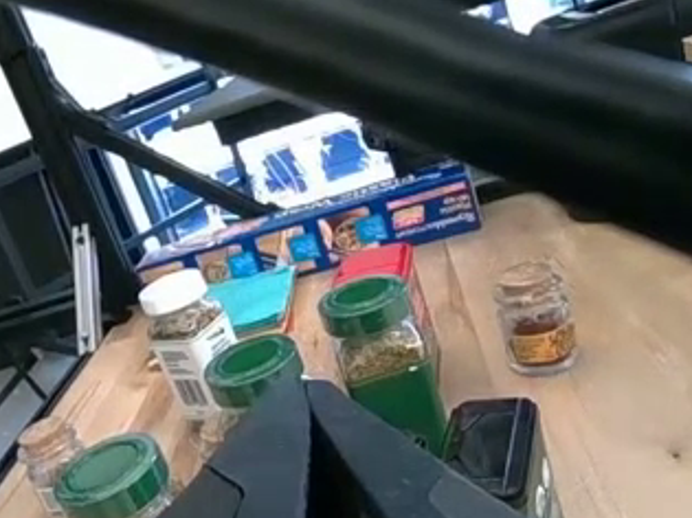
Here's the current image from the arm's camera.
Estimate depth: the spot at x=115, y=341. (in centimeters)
70.6 centimeters or so.
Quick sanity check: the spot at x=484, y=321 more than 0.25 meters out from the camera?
Yes.
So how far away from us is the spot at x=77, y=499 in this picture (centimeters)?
I'd estimate 25.4 centimeters.
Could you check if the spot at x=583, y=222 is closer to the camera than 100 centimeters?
Yes.
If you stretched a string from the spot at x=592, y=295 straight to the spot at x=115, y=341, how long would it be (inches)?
That's roughly 17.6 inches.
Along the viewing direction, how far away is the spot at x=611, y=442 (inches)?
Close to 14.6 inches.
